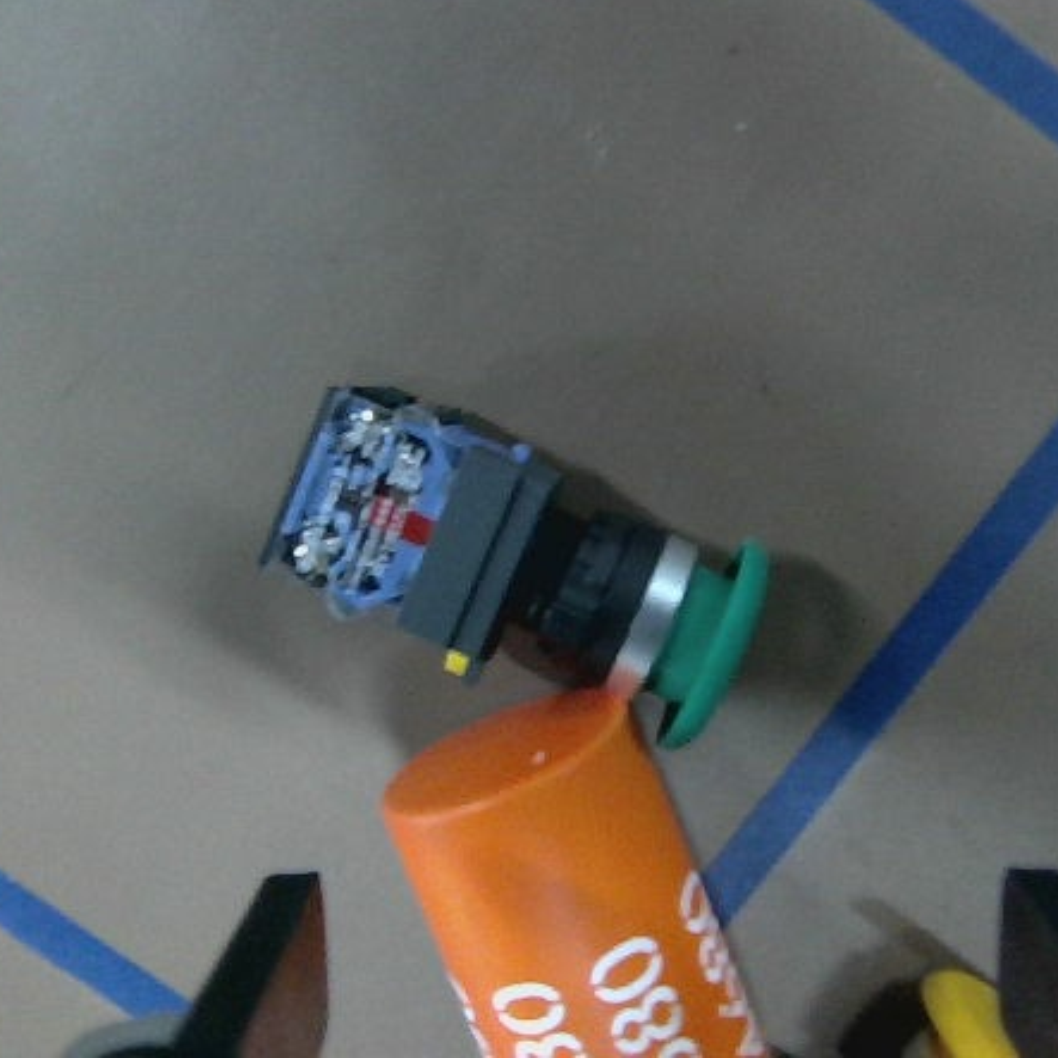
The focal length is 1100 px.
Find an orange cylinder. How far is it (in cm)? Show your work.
Position in the image: (536, 829)
Edge pixels: (446, 958), (692, 859)
Size in the image = √((692 - 446)² + (958 - 859)²) = 265 px
Actual size ≈ 4.3 cm
Distance from the camera = focal length · actual size / size in the image = 1100 · 4.3 / 265 = 17.8 cm
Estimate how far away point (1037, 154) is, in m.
0.196
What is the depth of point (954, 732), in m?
0.209
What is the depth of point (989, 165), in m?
0.197
